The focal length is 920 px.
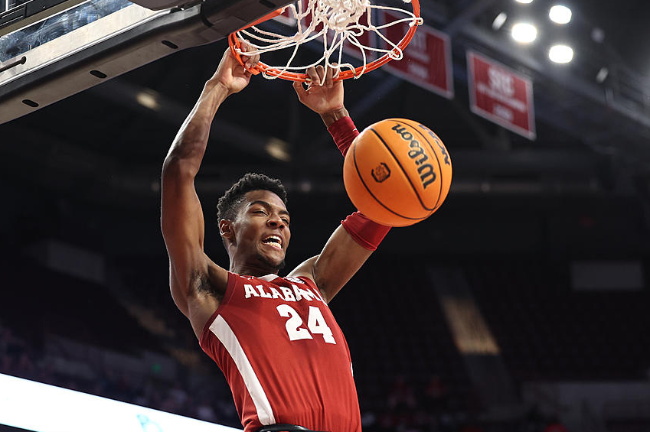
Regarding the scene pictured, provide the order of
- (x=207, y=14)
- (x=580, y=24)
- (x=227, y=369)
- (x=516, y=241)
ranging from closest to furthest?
1. (x=207, y=14)
2. (x=227, y=369)
3. (x=580, y=24)
4. (x=516, y=241)

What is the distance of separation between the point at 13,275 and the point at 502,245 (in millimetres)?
8770

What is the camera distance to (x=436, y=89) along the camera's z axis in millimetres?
8449

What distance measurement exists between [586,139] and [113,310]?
7395mm

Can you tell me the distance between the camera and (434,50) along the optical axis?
859 centimetres

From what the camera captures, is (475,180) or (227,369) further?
(475,180)

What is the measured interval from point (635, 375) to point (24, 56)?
13.6 metres

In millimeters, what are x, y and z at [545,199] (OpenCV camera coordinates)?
(3578, -274, 14907)

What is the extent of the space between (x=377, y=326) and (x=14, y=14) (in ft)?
42.6

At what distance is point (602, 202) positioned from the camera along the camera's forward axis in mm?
15629

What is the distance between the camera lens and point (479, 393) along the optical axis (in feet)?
45.6

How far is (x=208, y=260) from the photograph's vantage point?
3.15 meters

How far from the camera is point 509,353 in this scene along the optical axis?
49.7 feet

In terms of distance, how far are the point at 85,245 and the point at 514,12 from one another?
838 centimetres

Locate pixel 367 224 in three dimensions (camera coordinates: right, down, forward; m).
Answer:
(0.16, 0.03, 3.55)

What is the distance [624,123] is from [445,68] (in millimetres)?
3818

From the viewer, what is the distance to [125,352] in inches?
516

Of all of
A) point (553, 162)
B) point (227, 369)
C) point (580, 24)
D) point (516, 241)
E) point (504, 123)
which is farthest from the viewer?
point (516, 241)

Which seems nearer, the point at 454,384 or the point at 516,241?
the point at 454,384

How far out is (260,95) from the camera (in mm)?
13038

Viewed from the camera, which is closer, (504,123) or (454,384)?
(504,123)

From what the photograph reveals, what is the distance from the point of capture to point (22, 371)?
10.1 meters

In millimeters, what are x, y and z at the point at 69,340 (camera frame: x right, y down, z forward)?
(-3381, 1650, 12154)
